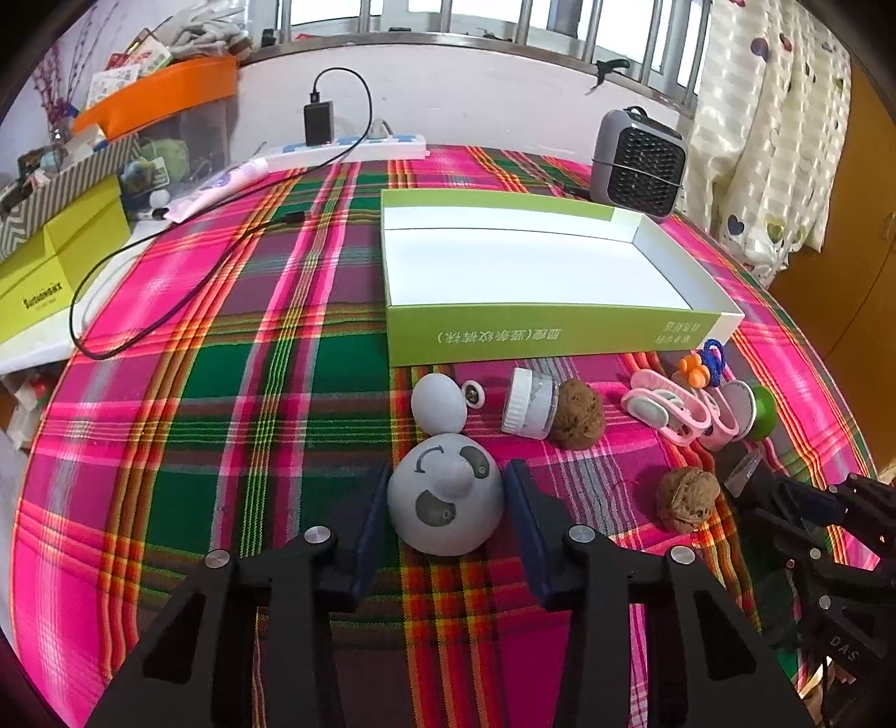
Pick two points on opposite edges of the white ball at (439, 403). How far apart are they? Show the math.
Real size ≈ 2.1 cm
Endpoints: (411, 406), (466, 401)
Size in the image = sqrt((466 - 411)^2 + (406 - 401)^2) = 55 px
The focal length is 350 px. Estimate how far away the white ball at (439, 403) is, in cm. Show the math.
Distance from the camera = focal length * real size / size in the image = 350 * 2.1 / 55 = 13.4 cm
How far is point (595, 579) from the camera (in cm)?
6.0
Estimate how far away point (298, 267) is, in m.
0.213
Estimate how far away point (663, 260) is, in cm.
24.9
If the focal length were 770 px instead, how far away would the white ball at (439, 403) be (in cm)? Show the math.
Distance from the camera = focal length * real size / size in the image = 770 * 2.1 / 55 = 29.4 cm
